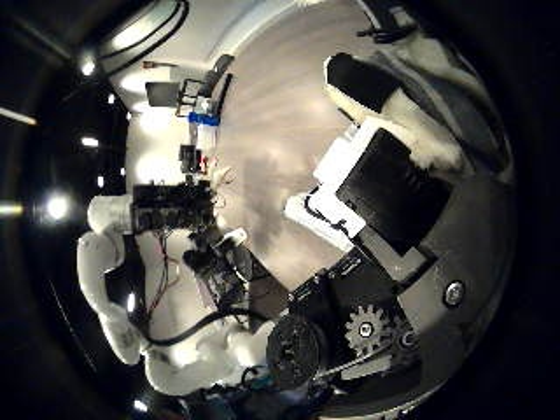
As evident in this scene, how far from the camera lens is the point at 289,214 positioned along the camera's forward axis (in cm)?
27.4

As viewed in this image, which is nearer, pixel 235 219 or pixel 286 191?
pixel 286 191

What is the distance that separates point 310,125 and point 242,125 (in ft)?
1.250

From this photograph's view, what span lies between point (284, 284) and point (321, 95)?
55.3 centimetres

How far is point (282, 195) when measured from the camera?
0.372 m

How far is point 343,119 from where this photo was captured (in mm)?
218

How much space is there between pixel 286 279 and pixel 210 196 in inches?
13.18

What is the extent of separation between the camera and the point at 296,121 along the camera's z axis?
1.010 feet

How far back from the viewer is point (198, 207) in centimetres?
21.9

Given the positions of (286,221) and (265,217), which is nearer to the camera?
(286,221)

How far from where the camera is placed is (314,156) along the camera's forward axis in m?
0.284

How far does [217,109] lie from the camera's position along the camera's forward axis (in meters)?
0.738

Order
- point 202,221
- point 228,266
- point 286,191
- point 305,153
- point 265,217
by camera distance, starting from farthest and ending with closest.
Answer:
1. point 228,266
2. point 265,217
3. point 286,191
4. point 305,153
5. point 202,221

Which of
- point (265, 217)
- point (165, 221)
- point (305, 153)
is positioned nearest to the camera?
point (165, 221)

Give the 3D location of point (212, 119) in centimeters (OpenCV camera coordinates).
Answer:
(-41.4, -57.3, 72.3)

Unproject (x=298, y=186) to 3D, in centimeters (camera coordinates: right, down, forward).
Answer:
(5.8, -5.1, 32.8)

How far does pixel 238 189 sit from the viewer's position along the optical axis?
1.909 feet

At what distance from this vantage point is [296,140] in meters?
0.316

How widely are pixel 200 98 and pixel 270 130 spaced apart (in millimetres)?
794

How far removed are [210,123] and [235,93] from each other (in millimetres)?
265

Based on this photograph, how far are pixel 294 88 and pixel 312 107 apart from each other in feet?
0.361

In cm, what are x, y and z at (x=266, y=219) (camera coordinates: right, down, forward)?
(-2.8, 4.4, 44.0)
